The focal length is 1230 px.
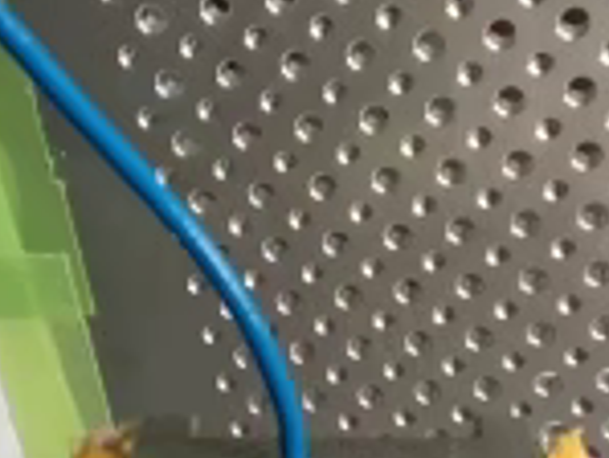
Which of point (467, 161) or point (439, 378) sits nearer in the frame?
point (467, 161)

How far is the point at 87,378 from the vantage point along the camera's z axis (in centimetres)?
43.8

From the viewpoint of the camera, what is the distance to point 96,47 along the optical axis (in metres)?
0.376

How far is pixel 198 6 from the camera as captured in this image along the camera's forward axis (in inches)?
14.32

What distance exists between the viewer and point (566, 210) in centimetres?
37.3

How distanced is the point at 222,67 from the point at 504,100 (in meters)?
0.084

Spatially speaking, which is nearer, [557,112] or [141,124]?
[557,112]

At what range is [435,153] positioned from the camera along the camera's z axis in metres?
0.372

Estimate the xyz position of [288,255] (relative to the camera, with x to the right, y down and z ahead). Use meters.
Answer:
(-0.005, 0.009, 0.399)

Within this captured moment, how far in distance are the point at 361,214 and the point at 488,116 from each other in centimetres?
5.2

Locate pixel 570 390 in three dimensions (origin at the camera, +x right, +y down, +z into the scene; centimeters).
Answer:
(8.8, 5.3, 40.3)

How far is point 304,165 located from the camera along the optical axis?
38.2cm

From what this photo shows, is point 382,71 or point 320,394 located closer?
point 382,71

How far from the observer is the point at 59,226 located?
410mm

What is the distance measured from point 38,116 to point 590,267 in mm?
180

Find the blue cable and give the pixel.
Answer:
[42,63]

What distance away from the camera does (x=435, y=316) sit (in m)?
0.401

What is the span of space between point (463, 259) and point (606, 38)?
0.082 metres
